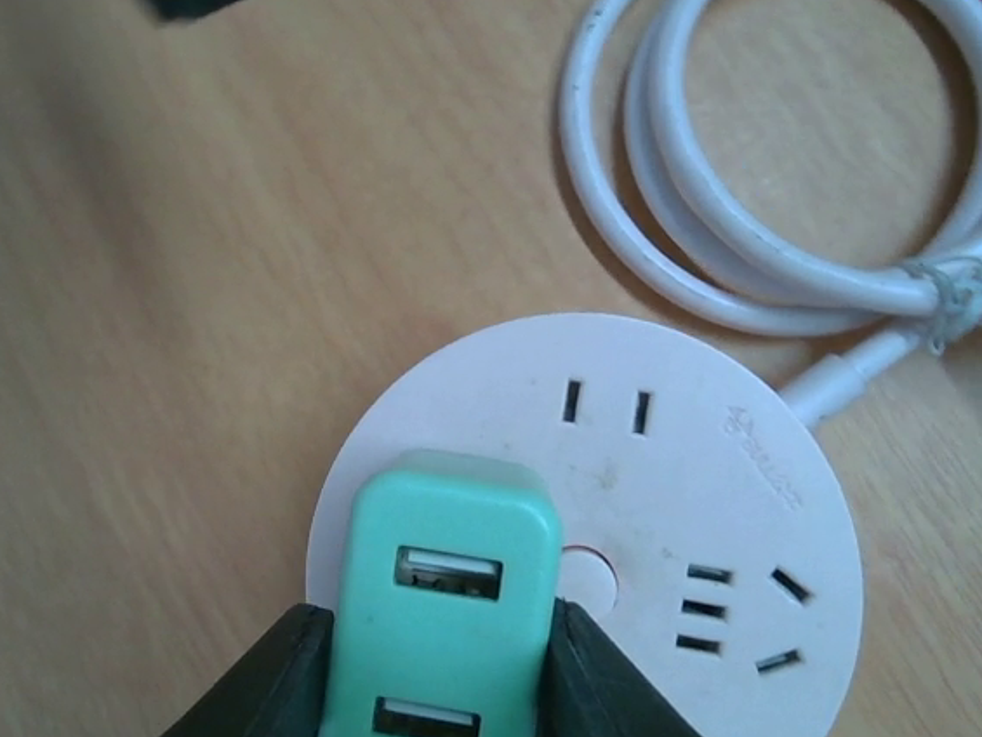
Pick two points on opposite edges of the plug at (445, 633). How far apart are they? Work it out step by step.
True size ≈ 2.5 cm
Opposite edges: (337, 618), (544, 648)
Apparent size = √((544 − 337)² + (648 − 618)²) = 209 px
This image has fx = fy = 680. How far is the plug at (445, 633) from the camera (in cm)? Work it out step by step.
Distance from the camera = focal length × true size ÷ apparent size = 680 × 2.5 ÷ 209 = 8.1 cm
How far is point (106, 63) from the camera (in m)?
0.166
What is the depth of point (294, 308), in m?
0.159
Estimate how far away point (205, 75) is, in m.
0.164
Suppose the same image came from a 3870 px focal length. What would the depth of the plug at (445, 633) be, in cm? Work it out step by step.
Distance from the camera = focal length × true size ÷ apparent size = 3870 × 2.5 ÷ 209 = 46.3 cm
